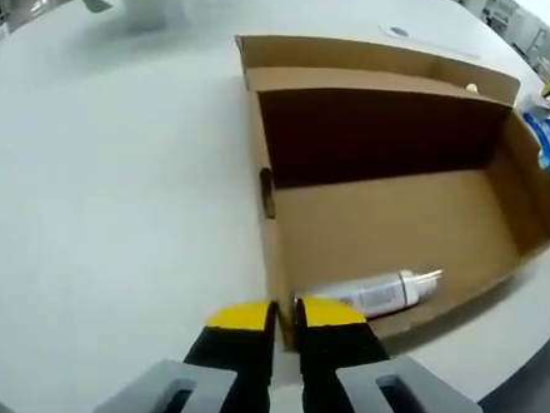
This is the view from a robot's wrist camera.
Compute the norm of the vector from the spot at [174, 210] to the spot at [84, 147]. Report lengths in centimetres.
Approximately 15.4 centimetres.
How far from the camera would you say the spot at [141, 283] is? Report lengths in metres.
That's 0.187 metres.
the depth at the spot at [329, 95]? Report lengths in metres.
Approximately 0.168 metres.
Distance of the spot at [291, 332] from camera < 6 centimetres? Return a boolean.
False
